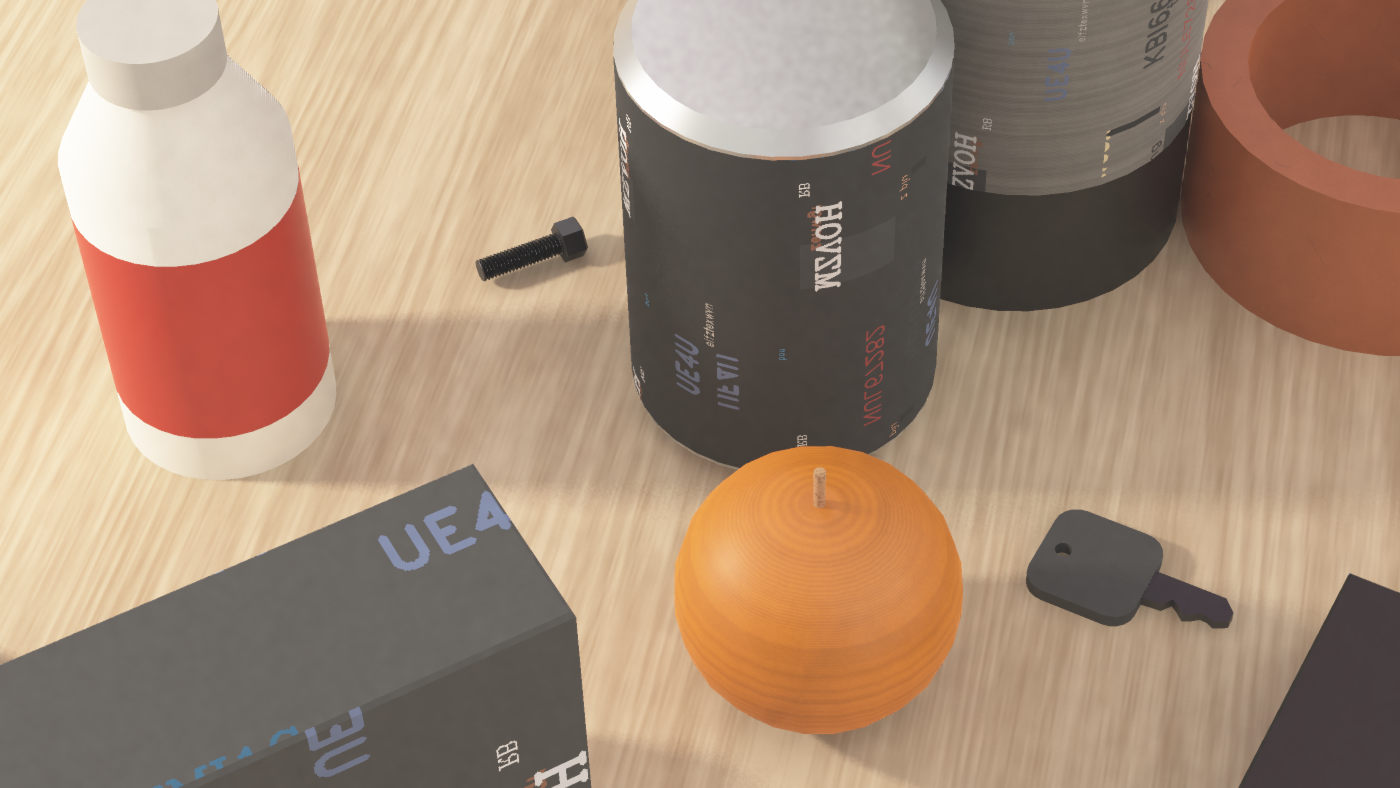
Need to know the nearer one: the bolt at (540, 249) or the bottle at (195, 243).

bottle

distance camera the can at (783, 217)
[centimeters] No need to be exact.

60

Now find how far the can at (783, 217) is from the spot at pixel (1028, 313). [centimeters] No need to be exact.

12

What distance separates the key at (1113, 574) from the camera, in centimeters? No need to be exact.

64

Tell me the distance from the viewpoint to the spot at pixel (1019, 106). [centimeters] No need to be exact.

65

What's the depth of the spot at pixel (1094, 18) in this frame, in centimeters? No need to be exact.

63

